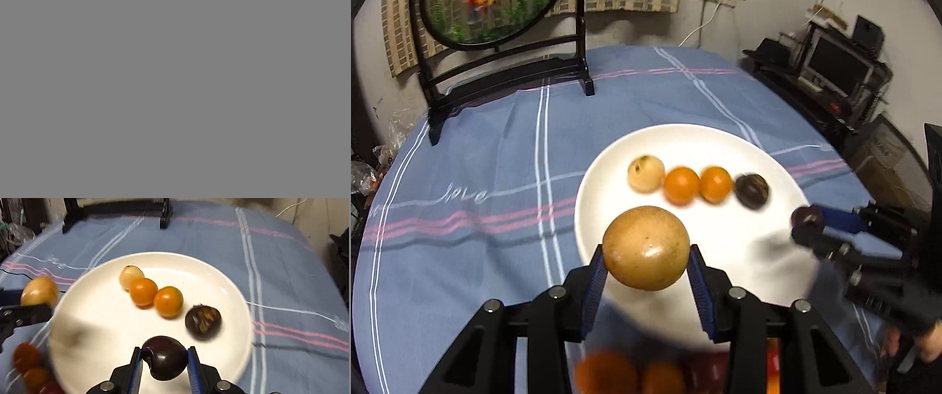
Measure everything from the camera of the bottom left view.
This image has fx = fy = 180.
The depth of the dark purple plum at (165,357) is 109 millimetres.
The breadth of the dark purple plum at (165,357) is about 26 millimetres.
